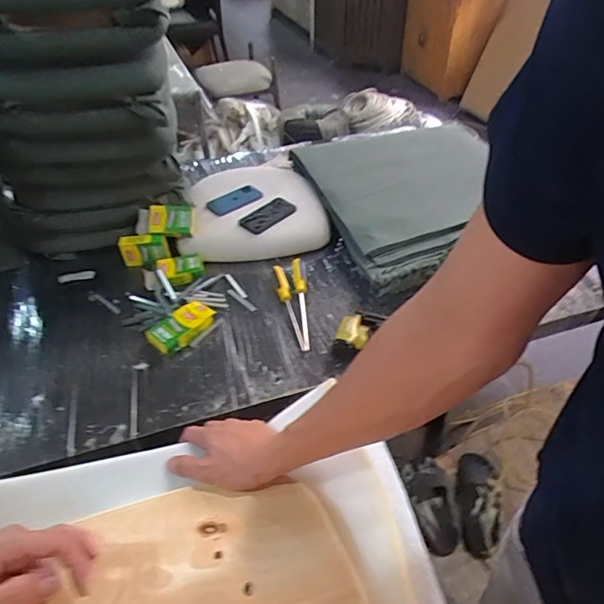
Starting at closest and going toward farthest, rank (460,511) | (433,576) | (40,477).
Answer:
1. (433,576)
2. (40,477)
3. (460,511)

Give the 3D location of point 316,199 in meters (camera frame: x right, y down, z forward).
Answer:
(0.040, -0.294, 1.380)

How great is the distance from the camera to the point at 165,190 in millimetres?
1341

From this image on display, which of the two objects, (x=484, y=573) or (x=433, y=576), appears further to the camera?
(x=484, y=573)

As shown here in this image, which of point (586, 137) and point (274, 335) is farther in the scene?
point (274, 335)

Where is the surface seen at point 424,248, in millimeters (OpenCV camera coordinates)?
(299, -130, 1180)

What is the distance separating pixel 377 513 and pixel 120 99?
42.51 inches

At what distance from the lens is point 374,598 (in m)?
0.43

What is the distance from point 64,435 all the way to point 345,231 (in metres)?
0.78

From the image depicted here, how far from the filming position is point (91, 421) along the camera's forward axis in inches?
37.57

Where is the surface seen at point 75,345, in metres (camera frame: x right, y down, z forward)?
(-0.528, 0.101, 1.127)

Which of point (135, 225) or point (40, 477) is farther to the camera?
point (135, 225)

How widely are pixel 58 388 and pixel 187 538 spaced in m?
0.69

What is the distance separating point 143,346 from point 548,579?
35.46 inches

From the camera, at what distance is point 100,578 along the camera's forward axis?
1.456 feet

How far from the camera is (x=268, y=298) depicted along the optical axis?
1.18 meters

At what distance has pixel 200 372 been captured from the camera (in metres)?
1.04

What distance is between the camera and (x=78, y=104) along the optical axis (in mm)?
1133

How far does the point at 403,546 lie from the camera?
467 millimetres

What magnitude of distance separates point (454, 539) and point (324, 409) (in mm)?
1025

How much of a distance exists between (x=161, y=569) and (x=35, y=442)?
600 millimetres

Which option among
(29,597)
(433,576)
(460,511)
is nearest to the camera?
(29,597)

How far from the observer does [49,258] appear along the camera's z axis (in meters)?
1.38
